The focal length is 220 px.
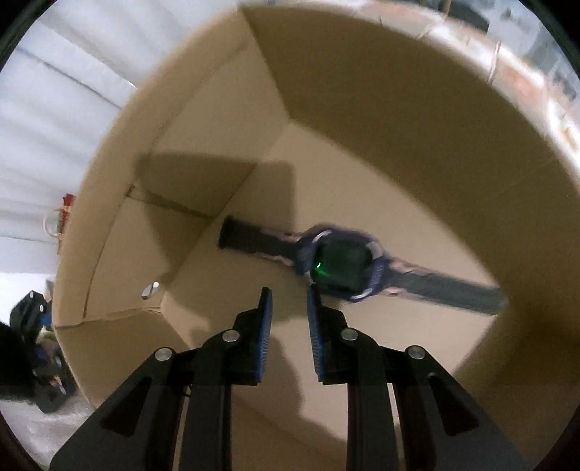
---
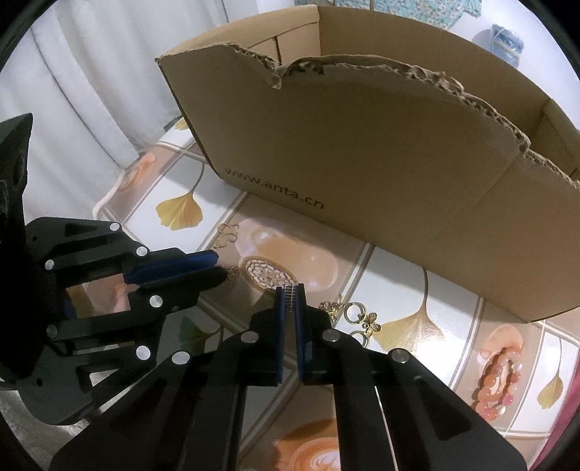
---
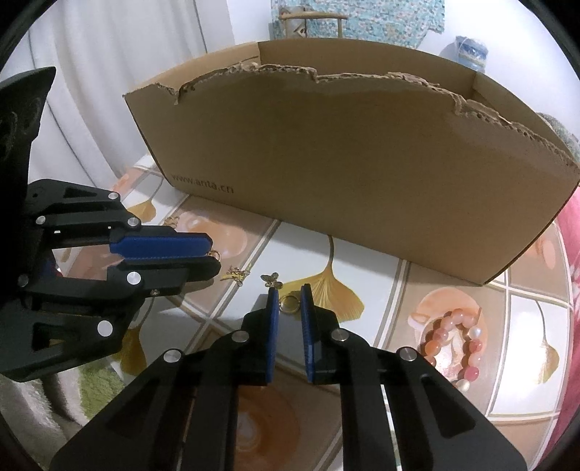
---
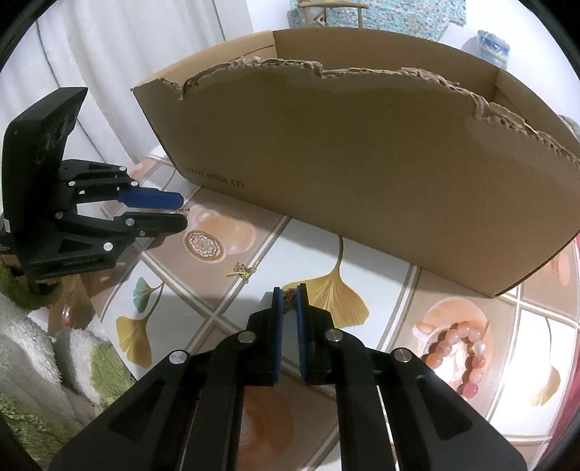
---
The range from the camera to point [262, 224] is sixteen centimetres.
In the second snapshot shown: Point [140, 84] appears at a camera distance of seventy centimetres.
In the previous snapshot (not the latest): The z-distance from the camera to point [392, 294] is twelve centimetres.
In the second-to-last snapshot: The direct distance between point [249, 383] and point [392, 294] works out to ten centimetres.
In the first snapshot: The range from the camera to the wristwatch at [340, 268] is fourteen centimetres.
